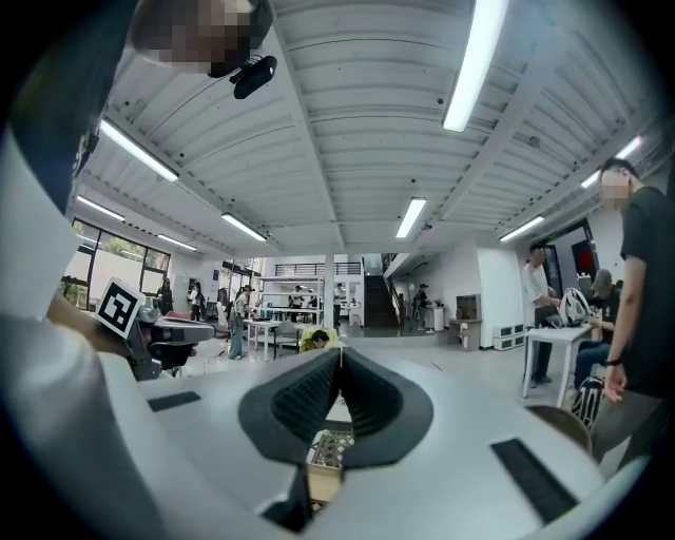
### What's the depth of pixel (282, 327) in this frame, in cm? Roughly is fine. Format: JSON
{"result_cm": 314}

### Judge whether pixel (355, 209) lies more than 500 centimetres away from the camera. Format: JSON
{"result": false}

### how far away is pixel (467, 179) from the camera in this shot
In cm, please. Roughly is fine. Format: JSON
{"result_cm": 162}

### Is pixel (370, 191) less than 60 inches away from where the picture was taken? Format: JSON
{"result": false}

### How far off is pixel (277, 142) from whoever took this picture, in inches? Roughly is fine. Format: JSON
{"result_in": 56}

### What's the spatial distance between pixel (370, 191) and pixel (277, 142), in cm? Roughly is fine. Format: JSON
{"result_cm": 146}

